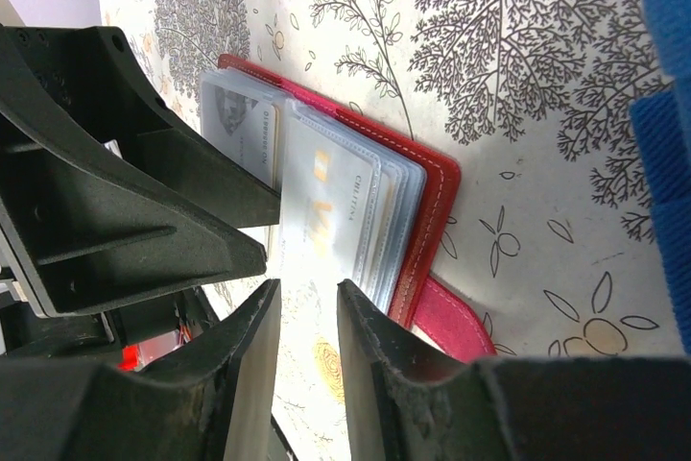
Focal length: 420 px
Tell me how far the end effector's fingertips are from the blue cloth located at (678, 211). (in inches) Round it. Tell me briefly.
Measured at the fingertips, my distance to the blue cloth located at (678, 211) is 4 in.
